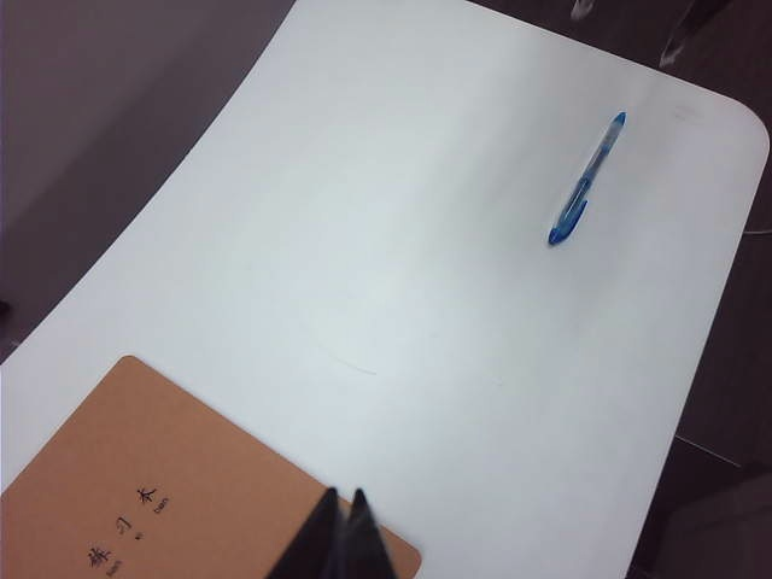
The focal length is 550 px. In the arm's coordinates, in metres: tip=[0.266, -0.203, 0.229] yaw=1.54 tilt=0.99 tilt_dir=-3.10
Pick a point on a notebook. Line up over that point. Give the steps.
Notebook: pixel (182, 477)
Where the gripper would land: (421, 559)
Gap right in the image ≈ -0.157 m
Gap up in the image ≈ 0.045 m
Image right, in the arm's axes = (cos(yaw), sin(yaw)) = (cos(1.54), sin(1.54)) = (0.031, 1.000)
Image up, in the arm's axes = (-sin(yaw), cos(yaw)) = (-1.000, 0.031)
Move = gap right * image right + gap up * image up = -0.157 * (0.031, 1.000) + 0.045 * (-1.000, 0.031) = (-0.050, -0.156) m
Goal = tip + move = (0.266, -0.203) + (-0.050, -0.156) = (0.216, -0.359) m
Length of the move = sqrt((-0.050)^2 + (-0.156)^2) = 0.164 m
Lined up before moving (within 0.02 m)? 0.164 >= 0.02, so no
